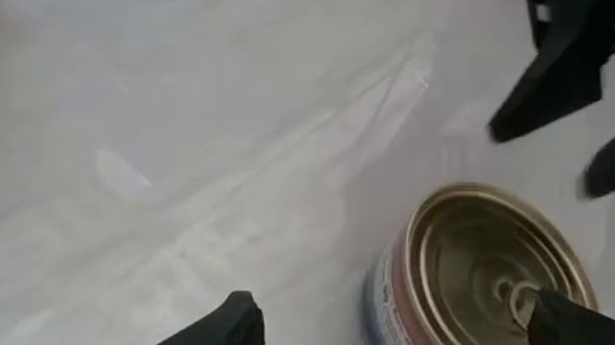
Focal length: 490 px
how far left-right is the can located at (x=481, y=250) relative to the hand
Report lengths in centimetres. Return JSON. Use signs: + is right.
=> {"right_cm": 3.9}
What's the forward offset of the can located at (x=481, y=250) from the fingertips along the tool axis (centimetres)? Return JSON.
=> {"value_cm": 7.1}
